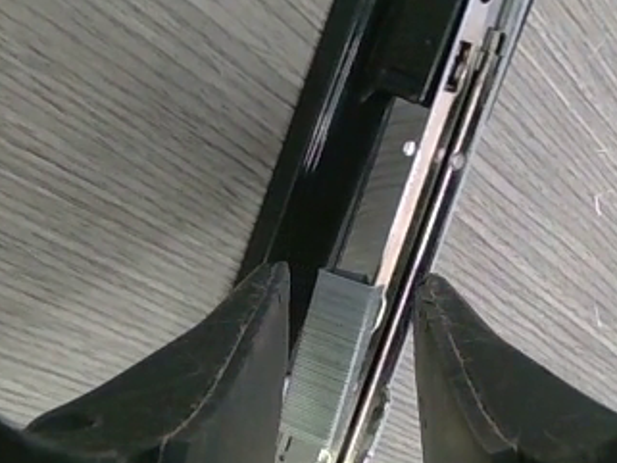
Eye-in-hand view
Determine whether the spot at pixel 393,14 is positioned at a distance of less than 30 centimeters from the camera. Answer yes or no.
yes
Seen from the camera, which is farther off, the spot at pixel 137,64 or the spot at pixel 558,435?
the spot at pixel 137,64
Estimate depth: the spot at pixel 354,20.
about 15.6 centimeters
quick check: the spot at pixel 491,194 or the spot at pixel 110,98 closer to cam?
the spot at pixel 110,98
For this image, determine the depth of the spot at pixel 252,60.
about 15.6 centimeters
what's the real distance the spot at pixel 137,64 to the spot at pixel 558,435
about 10.6 centimeters
What's the distance between the spot at pixel 110,98 and the spot at pixel 354,20?
about 5.2 centimeters
